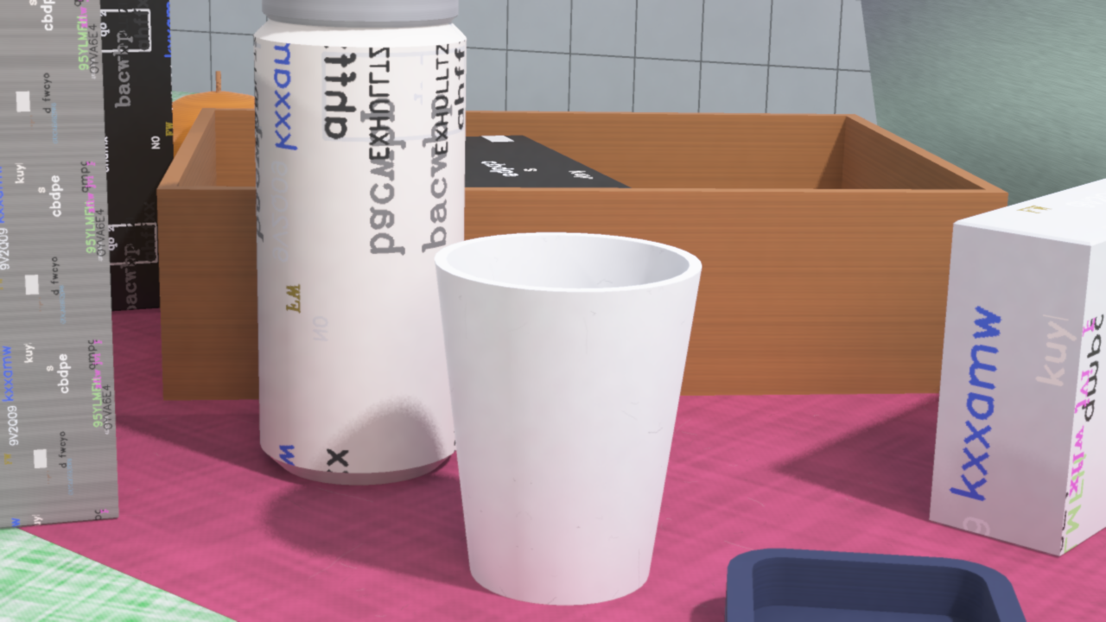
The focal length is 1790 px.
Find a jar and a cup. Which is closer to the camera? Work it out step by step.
Jar: at (356, 232), depth ≈ 52.1 cm
Cup: at (563, 404), depth ≈ 44.2 cm
Compare the depths: 44.2 < 52.1
Closer to the camera: cup
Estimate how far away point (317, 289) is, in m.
0.527
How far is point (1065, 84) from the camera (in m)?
0.812
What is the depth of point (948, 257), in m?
0.645
